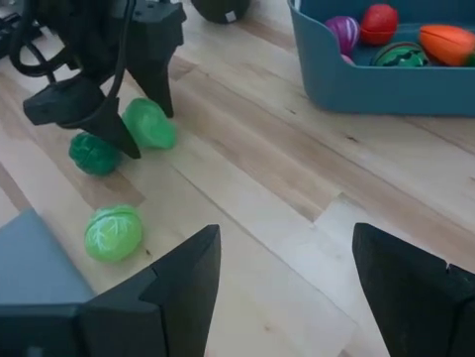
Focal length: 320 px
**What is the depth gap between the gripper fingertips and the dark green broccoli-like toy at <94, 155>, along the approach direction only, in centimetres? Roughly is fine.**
22 centimetres

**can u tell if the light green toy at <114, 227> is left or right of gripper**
Left

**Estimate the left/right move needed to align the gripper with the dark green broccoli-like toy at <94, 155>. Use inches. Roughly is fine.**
Left 7 inches

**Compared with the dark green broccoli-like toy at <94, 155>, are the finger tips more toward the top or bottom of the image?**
Bottom

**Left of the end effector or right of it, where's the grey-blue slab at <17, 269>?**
Left

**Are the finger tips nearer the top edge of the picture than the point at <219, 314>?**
Yes

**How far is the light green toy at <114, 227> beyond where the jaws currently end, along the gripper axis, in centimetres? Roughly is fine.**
14 centimetres

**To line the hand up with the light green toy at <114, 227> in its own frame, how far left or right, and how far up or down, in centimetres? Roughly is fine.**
Left 13 centimetres, down 8 centimetres

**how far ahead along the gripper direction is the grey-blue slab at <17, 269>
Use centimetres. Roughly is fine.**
15 centimetres

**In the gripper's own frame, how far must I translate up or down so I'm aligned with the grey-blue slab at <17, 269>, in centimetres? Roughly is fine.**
Down 12 centimetres

